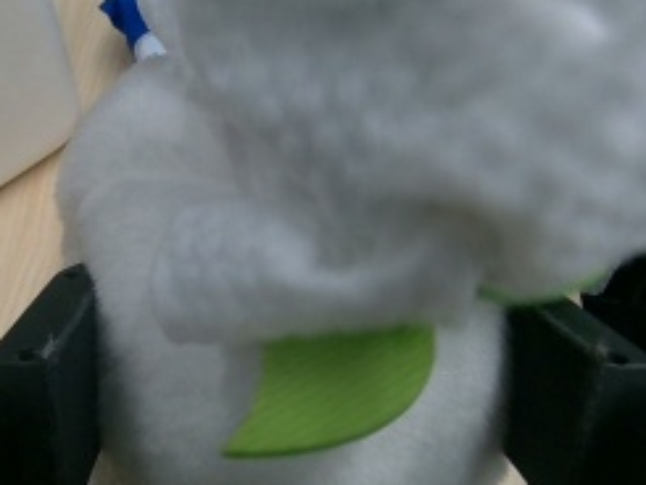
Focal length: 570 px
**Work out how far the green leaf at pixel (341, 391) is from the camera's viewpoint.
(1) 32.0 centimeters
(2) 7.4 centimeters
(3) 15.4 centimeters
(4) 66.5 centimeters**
(2) 7.4 centimeters

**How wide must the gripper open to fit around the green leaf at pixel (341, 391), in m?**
0.014 meters

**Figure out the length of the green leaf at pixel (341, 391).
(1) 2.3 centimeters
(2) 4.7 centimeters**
(1) 2.3 centimeters

